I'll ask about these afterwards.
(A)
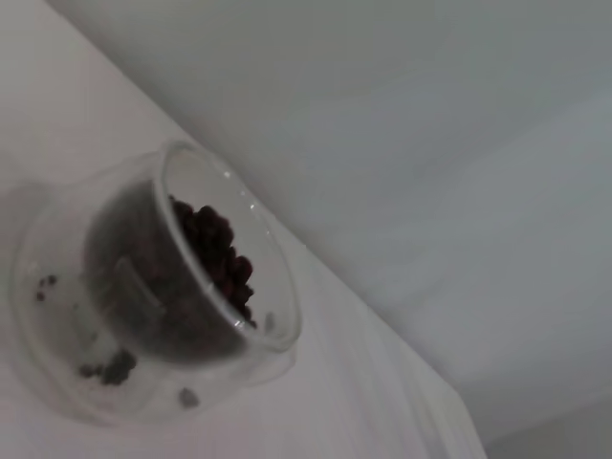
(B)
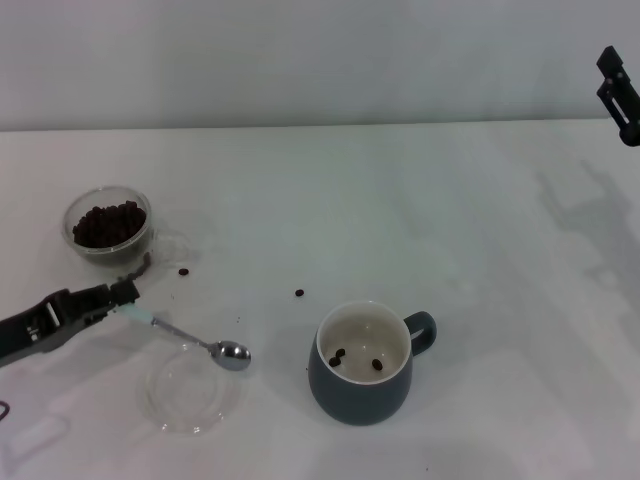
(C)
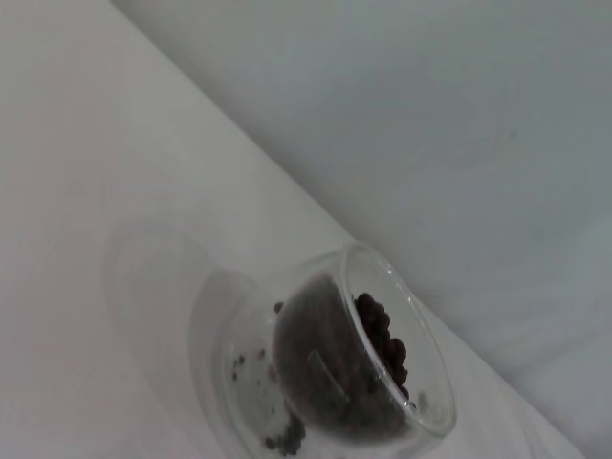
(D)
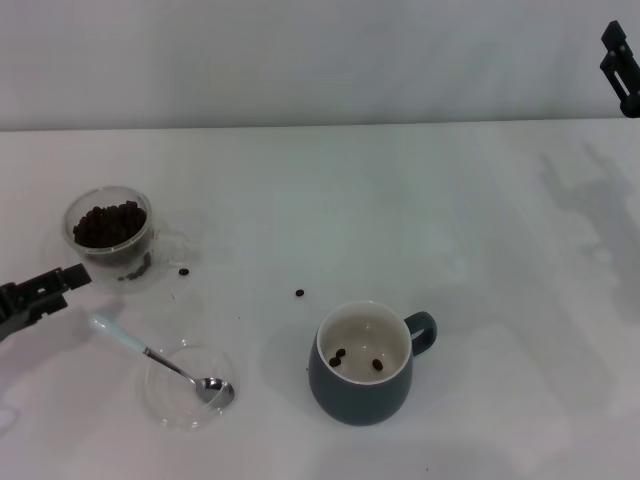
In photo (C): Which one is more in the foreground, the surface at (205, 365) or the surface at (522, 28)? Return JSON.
{"result": "surface at (205, 365)"}

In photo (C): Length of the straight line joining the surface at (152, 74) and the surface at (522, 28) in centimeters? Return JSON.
{"result_cm": 25.2}

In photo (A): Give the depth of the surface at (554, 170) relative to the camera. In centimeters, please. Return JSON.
{"result_cm": 58.4}

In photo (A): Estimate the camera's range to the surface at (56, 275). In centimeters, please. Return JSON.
{"result_cm": 23.2}

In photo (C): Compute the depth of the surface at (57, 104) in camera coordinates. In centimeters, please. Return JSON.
{"result_cm": 25.8}

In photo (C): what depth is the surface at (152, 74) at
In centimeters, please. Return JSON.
{"result_cm": 34.7}

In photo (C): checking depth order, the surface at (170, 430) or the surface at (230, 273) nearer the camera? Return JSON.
{"result": "surface at (170, 430)"}

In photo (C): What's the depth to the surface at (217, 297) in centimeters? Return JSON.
{"result_cm": 28.6}

